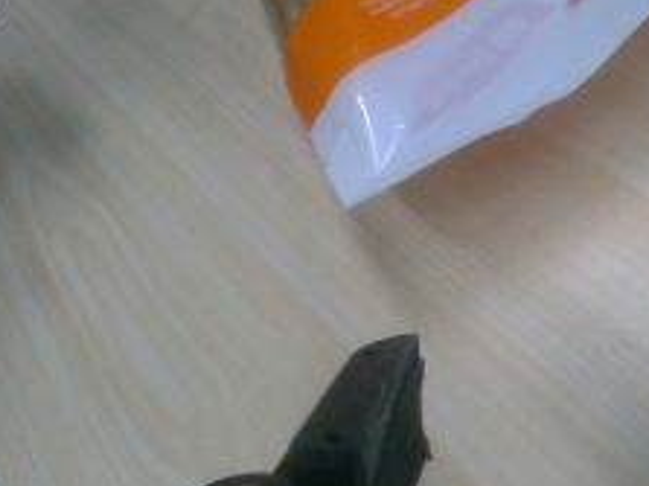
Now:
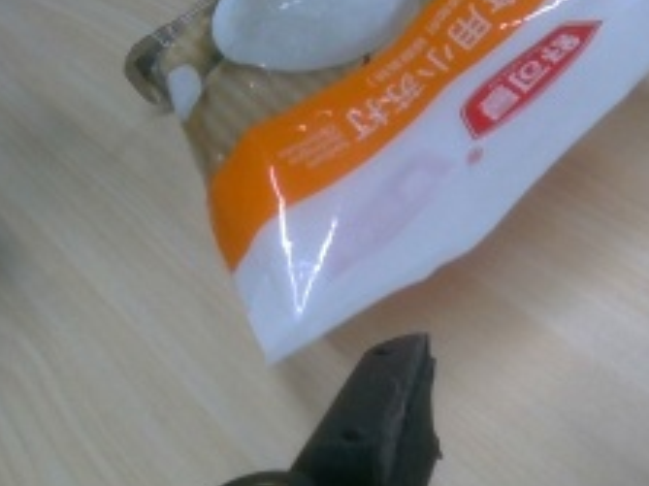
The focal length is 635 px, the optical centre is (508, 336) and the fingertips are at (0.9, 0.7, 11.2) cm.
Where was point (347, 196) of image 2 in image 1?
[434, 47]
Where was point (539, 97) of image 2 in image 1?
out of view
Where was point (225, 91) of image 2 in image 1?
out of view
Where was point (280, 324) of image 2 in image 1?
[360, 176]
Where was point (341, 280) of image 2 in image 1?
[425, 132]
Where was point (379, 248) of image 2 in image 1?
[467, 98]
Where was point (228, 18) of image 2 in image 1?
out of view
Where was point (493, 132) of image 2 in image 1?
out of view
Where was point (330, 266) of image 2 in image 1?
[413, 118]
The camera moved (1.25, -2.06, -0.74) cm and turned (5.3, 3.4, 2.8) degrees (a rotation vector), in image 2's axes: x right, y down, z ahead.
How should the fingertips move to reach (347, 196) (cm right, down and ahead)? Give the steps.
In image 1: (434, 47)
Lens distortion: small
Without the rotation = (434, 47) rotated by (-5.3, -3.4, -2.8) degrees = (387, 118)
Shift in y = 118 − 196 = -78 px
Pixels from centre = 118 − 336 = -218 px
Depth = (focal length × move down − pixels from centre × move ahead) ÷ shift = (635 × (-2.06) − (-218) × (-0.74)) ÷ (-78) = (-1308.1 − 161.32) ÷ (-78) = -1469.42 ÷ (-78) = 18.8 cm
Right of the camera = (x − centre x) × depth ÷ focal length = (347 − 508) × 18.8 ÷ 635 = -4.8 cm
Down from the camera = (y − centre y) × depth ÷ focal length = (196 − 336) × 18.8 ÷ 635 = -4.1 cm
From the fingertips = (right, down, depth) − fingertips = (-4.8, -4.1, 18.8) − (0.9, 0.7, 11.2) = (-5.7, -4.8, 7.6) cm
Between the fingers? no
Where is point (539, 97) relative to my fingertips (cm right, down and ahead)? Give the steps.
In image 1: out of view, so can't triangulate
Depth by eye ≈ 17.5 cm
Right of the camera = (x − centre x) × depth ÷ focal length = (539 − 508) × 17.5 ÷ 635 = 0.9 cm
Down from the camera = (y − centre y) × depth ÷ focal length = (97 − 336) × 17.5 ÷ 635 = -6.6 cm
From the fingertips = (right, down, depth) − fingertips = (0.9, -6.6, 17.5) − (0.9, 0.7, 11.2) = (0.0, -7.3, 6.3) cm
Between the fingers? no
